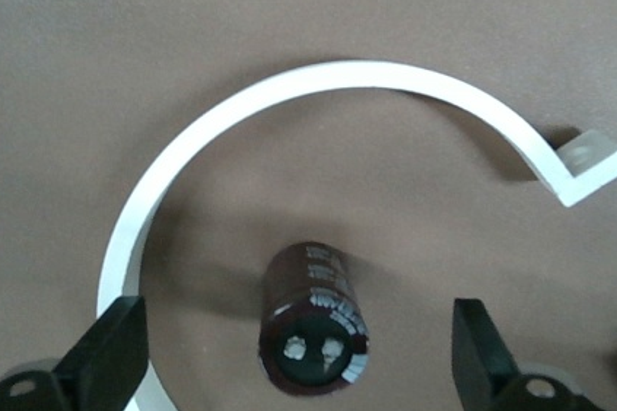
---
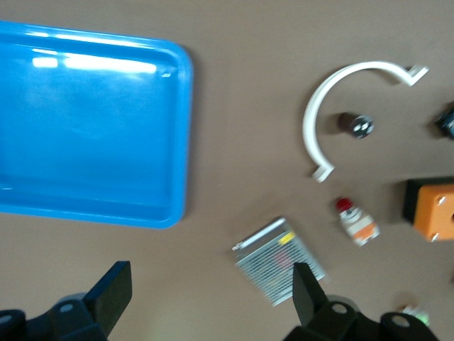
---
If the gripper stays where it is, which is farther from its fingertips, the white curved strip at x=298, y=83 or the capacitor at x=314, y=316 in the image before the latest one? white curved strip
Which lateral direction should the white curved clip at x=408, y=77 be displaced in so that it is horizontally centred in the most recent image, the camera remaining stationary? left
